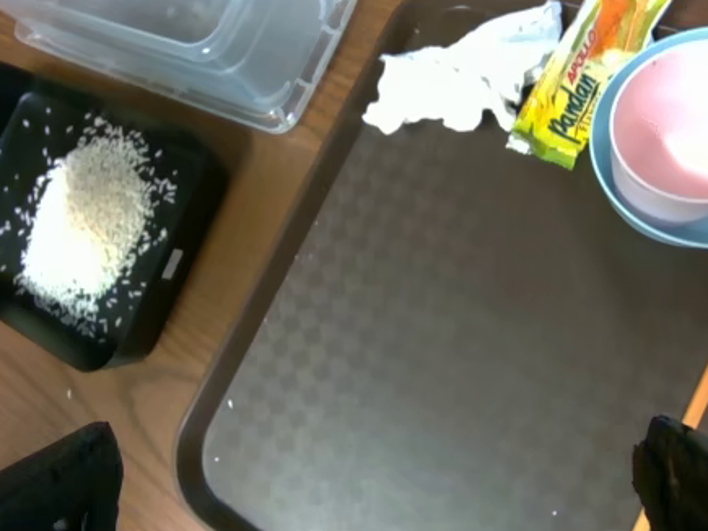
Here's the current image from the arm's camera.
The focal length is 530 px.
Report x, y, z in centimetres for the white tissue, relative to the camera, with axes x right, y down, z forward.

5.8, -12.3, 33.7

